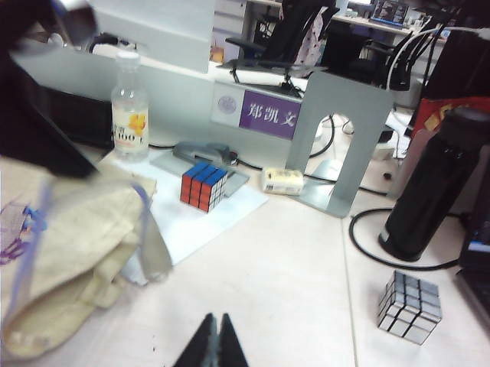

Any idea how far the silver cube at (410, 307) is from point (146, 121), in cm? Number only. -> 53.8
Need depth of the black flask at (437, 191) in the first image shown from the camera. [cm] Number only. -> 52.4
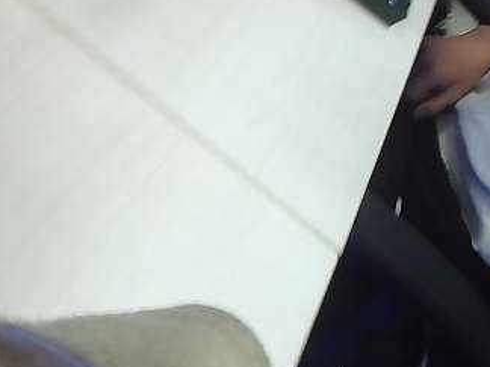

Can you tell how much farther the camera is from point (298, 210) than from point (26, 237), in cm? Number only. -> 11.5
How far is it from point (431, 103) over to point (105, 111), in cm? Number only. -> 59.1
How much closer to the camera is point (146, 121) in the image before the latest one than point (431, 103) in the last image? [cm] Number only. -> 23.0
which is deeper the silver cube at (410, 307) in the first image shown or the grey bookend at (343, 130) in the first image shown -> grey bookend
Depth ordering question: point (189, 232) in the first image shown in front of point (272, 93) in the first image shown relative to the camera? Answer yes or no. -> yes
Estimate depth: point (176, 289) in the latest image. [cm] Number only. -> 38.8
